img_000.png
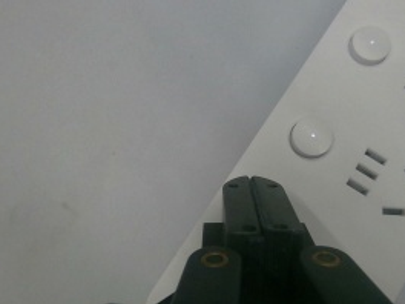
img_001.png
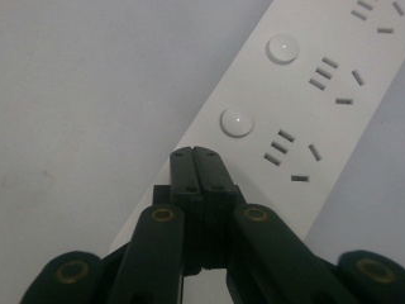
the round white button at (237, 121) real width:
15 mm.
